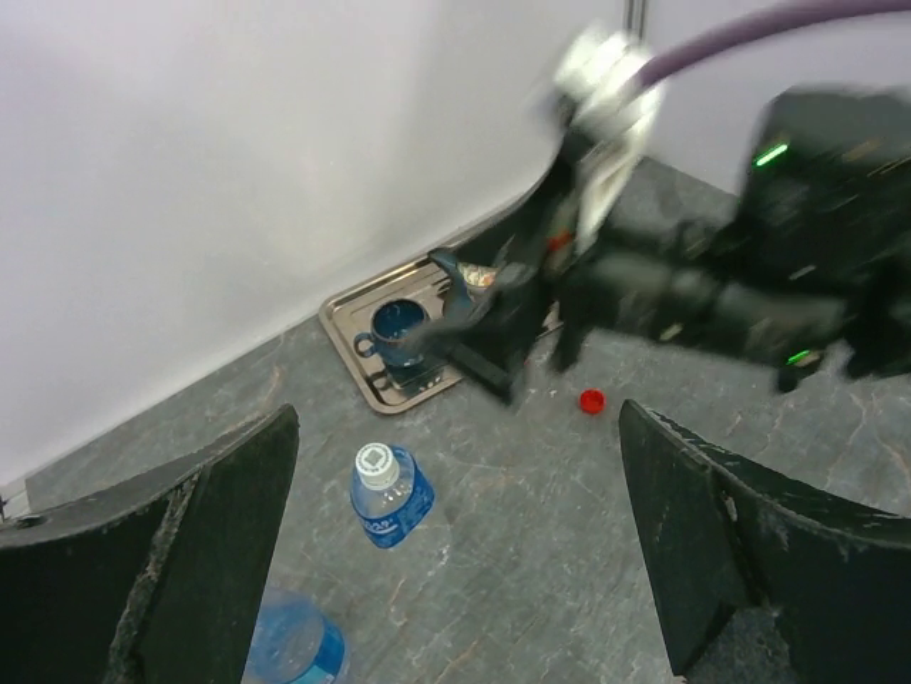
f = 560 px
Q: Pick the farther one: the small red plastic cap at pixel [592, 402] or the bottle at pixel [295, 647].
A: The small red plastic cap.
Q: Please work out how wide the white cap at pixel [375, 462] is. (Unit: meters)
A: Approximately 0.030 m.
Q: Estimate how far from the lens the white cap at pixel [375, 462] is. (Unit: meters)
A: Approximately 0.428 m.
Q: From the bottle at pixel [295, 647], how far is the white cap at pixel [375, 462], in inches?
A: Approximately 5.8 in.
